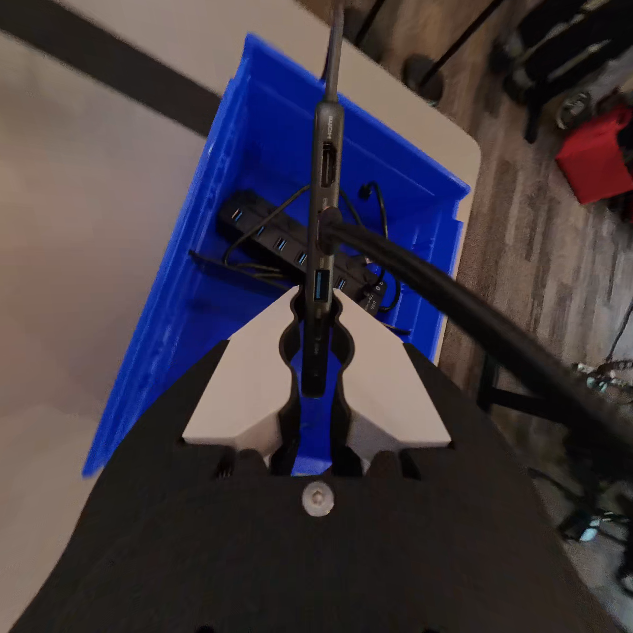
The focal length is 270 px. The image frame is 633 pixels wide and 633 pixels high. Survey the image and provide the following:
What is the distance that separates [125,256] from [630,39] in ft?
7.548

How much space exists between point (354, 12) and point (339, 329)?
165.5 cm

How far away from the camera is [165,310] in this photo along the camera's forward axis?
0.565 feet

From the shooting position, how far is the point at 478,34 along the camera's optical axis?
146.2cm

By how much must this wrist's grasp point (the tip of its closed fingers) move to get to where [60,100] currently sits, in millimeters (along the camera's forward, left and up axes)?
(60, 205, 159)

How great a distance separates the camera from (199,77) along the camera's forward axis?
0.828 feet

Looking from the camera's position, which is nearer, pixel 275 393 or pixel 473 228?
pixel 275 393

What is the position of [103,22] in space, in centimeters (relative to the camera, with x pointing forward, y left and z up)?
(22.4, 18.0, 24.8)

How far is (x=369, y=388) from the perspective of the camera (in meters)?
0.077

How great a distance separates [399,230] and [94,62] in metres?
0.315

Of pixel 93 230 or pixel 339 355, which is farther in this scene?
pixel 93 230

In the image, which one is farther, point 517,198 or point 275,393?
point 517,198

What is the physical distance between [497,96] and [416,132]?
5.875ft

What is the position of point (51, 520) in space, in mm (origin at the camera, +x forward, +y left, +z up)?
(211, 210, -162)

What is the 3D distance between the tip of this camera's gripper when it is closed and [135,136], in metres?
0.228

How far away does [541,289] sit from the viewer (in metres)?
1.660

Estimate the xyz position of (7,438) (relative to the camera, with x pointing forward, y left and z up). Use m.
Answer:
(0.201, 0.234, -0.092)

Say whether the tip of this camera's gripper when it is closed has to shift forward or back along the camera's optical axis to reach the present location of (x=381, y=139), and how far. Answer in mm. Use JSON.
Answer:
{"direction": "forward", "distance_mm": 64}

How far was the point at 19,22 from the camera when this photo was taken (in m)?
0.204

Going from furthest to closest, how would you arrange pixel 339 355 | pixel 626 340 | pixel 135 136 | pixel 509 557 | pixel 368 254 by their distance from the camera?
pixel 626 340 > pixel 135 136 > pixel 339 355 > pixel 368 254 > pixel 509 557

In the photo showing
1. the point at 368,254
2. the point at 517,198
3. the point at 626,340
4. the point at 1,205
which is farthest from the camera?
the point at 626,340

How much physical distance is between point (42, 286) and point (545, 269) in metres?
2.236

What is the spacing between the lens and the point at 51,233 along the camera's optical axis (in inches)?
8.28

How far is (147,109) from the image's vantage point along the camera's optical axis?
236 mm

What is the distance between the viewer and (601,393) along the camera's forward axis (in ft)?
6.093

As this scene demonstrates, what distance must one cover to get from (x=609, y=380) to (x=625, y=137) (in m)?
1.536

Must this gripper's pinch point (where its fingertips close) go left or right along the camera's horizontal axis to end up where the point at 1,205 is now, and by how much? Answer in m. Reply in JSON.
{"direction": "left", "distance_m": 0.237}
